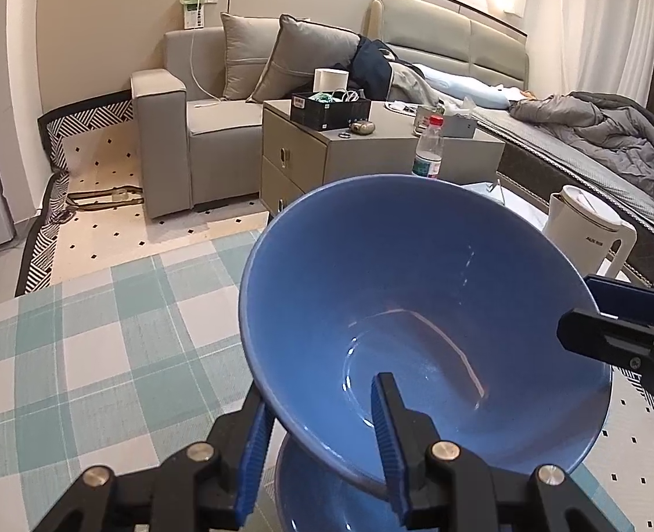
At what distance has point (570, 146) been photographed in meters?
1.620

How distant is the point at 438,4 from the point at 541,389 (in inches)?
111.33

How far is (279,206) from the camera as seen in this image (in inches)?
44.49

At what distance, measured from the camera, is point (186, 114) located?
1103 millimetres

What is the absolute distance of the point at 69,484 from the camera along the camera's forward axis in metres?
0.203

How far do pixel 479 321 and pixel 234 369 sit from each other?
24.0 centimetres

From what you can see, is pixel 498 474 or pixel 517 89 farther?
pixel 517 89

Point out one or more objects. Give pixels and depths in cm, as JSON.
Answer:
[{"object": "big bowl", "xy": [421, 324], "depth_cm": 20.3}, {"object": "checked cloth", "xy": [56, 364], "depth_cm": 29.4}]

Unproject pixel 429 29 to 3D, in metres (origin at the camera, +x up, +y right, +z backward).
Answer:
(1.640, 0.700, -1.995)

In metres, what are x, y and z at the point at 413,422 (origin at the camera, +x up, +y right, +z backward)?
(-0.042, 0.024, -0.088)

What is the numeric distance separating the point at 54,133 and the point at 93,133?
0.231m

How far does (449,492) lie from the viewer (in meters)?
0.063

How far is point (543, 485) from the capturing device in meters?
0.058

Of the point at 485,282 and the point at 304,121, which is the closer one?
the point at 485,282

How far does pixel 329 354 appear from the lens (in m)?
0.173

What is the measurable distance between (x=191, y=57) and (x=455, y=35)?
6.118ft

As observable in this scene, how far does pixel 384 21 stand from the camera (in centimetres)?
182.6

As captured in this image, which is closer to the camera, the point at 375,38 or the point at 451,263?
the point at 451,263
